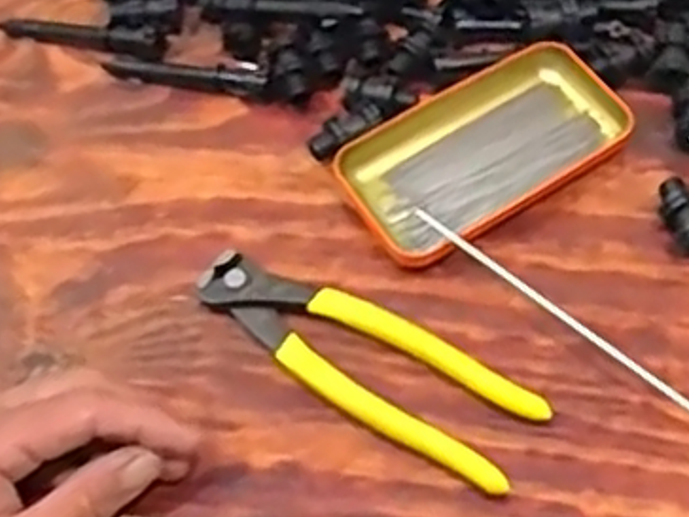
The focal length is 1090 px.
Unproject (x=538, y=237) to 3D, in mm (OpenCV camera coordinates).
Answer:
(96, -10, 536)

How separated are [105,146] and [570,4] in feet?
0.850

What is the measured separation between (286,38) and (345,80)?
0.153ft

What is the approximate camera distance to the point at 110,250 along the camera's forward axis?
0.561m

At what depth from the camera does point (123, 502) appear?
1.528ft

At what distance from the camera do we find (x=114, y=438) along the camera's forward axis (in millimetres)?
460

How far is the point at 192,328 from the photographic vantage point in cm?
53.2

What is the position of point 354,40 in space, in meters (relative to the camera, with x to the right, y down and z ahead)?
(0.005, -0.119, 0.593)

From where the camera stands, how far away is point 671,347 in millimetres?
494

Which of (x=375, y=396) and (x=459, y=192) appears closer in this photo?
(x=375, y=396)

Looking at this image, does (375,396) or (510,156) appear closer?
(375,396)

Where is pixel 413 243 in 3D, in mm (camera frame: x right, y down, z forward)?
(34, -8, 544)

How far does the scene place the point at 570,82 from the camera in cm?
57.8

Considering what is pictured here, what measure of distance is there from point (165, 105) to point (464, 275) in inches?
7.80

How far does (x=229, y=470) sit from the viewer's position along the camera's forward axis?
49.0 centimetres

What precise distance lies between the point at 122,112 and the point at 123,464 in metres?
0.218

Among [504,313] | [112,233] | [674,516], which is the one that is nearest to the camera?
[674,516]

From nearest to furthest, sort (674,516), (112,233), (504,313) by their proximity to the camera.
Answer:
(674,516) → (504,313) → (112,233)

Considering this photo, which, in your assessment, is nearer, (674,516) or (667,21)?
(674,516)

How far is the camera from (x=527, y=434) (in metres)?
0.483

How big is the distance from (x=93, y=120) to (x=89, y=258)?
3.53 inches

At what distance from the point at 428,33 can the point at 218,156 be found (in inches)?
5.20

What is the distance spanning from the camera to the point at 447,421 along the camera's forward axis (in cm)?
48.8
